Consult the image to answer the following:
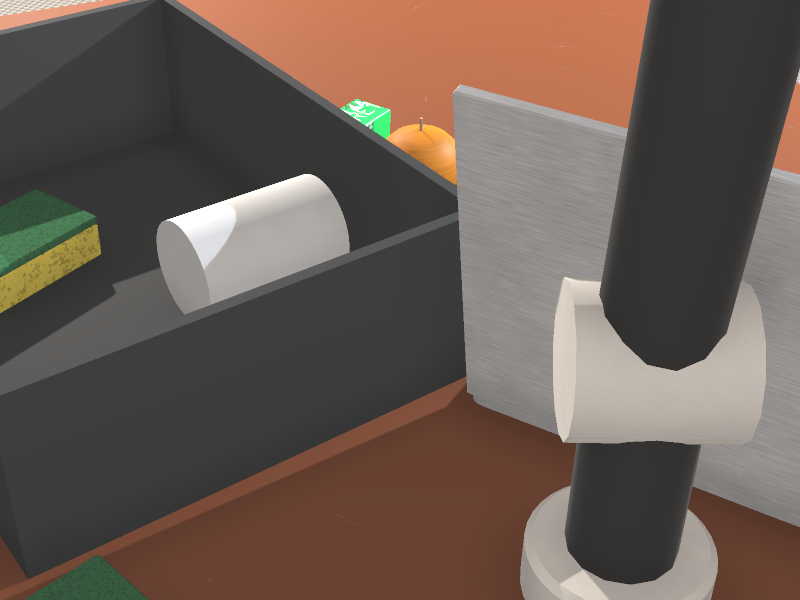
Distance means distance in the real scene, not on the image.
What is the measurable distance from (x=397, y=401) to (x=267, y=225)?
138 millimetres

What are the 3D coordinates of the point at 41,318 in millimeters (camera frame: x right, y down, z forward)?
(-236, 12, 819)

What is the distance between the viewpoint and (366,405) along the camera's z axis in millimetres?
737

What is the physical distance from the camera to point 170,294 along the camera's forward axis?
0.84 m

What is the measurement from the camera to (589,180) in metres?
0.59

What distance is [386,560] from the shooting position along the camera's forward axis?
65.5 cm

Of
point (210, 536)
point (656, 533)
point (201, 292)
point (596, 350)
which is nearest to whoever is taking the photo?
point (596, 350)

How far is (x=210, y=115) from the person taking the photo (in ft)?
3.17

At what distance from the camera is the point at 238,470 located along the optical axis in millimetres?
696

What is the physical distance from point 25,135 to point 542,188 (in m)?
0.50

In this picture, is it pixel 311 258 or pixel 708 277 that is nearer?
pixel 708 277

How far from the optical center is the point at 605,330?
0.52 m

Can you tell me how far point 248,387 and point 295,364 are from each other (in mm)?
30

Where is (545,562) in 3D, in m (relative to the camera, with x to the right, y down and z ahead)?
(0.071, 0.129, 0.609)

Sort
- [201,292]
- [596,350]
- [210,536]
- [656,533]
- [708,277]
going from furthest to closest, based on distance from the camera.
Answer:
[201,292] > [210,536] > [656,533] > [596,350] > [708,277]

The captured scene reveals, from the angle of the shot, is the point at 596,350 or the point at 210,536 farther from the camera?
the point at 210,536

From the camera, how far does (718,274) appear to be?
0.49 meters

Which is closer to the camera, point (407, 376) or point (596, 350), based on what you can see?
point (596, 350)

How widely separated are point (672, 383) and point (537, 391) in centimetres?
20.5

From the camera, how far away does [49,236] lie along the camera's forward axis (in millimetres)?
841

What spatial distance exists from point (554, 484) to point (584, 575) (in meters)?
0.11

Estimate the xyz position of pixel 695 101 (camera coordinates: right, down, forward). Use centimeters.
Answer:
(10.3, -6.9, 43.3)

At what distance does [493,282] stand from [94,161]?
443 millimetres
